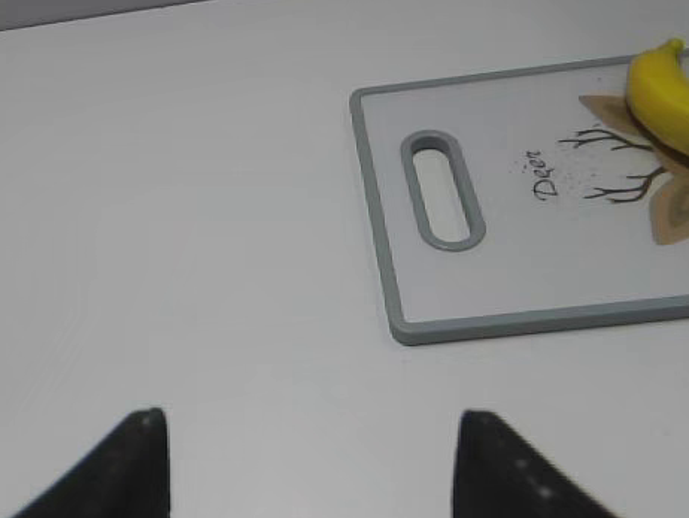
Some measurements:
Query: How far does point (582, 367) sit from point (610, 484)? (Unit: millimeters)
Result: 65 mm
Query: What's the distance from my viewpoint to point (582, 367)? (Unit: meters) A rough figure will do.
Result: 0.40 m
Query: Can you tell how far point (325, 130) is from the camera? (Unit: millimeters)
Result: 535 mm
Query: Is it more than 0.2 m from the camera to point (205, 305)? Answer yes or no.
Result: yes
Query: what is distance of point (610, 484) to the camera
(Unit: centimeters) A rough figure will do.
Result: 36 cm
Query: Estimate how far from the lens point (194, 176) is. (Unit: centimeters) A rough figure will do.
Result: 51 cm
